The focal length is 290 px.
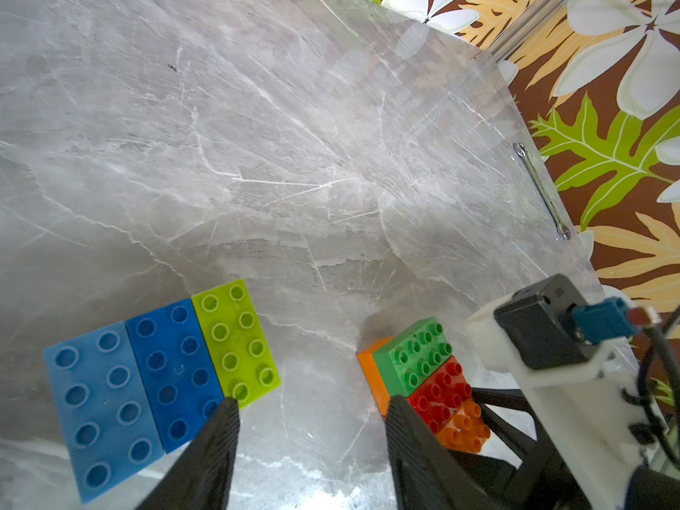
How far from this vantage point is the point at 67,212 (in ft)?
0.531

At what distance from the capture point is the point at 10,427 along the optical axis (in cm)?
12.5

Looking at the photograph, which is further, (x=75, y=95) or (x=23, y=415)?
(x=75, y=95)

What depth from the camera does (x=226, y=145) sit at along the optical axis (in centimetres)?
23.6

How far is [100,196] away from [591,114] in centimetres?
78.2

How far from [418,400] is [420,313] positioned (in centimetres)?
9.9

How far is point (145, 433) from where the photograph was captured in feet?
0.405

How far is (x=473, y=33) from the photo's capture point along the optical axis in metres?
0.631

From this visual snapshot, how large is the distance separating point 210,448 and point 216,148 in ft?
0.718

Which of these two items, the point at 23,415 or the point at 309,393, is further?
the point at 309,393

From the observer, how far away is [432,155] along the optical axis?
15.71 inches

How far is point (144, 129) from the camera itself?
20.2 cm

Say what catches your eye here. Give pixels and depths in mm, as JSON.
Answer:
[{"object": "blue-and-lime strip", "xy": [154, 379], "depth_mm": 131}, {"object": "counter", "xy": [215, 155], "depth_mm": 228}]

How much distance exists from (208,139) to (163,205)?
69 mm

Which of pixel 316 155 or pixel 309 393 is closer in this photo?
pixel 309 393

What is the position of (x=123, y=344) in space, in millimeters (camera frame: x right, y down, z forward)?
(-105, 40, 129)

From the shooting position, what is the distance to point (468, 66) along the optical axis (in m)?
0.567

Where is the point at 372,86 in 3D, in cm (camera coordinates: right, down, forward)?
(4.0, -20.6, 37.8)
